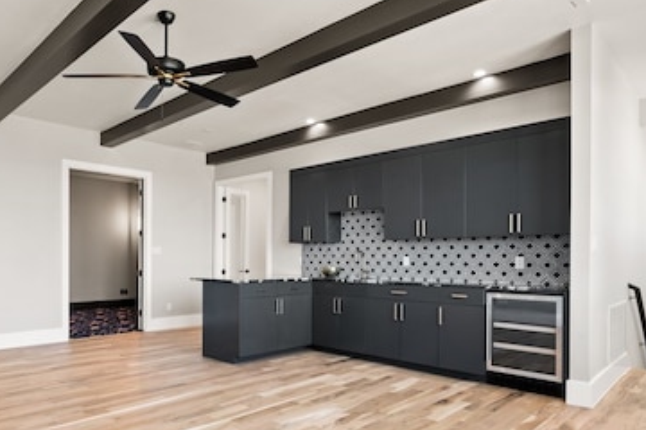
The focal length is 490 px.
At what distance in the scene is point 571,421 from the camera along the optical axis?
374 centimetres

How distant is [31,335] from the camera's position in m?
5.67

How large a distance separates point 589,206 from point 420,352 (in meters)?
1.98

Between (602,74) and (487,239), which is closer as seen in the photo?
(602,74)

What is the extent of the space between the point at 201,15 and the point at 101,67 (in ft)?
4.85

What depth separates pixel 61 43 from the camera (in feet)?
11.9

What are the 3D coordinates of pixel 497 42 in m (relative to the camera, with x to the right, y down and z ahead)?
(1.36, -1.38, 4.52)

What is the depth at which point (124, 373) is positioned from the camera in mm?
4418

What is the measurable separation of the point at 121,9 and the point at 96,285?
7950mm

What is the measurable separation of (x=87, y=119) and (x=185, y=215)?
2.27 m

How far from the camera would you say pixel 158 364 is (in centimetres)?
488

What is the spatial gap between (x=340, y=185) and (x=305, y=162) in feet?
2.91

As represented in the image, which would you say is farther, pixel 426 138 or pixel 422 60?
pixel 426 138

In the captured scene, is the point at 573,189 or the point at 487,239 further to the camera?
the point at 487,239

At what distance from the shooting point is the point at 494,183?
208 inches

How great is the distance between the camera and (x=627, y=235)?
5525 mm

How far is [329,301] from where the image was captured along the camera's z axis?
5.91 metres

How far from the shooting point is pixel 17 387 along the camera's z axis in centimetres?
374

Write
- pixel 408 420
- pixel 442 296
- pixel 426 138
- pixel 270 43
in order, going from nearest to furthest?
1. pixel 408 420
2. pixel 270 43
3. pixel 442 296
4. pixel 426 138

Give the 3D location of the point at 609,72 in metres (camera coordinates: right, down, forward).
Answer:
(2.32, -1.15, 4.79)

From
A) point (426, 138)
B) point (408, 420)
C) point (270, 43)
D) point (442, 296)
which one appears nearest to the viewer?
point (408, 420)

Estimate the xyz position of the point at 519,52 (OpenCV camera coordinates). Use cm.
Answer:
(161, -136, 477)

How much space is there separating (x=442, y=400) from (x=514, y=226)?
1911mm
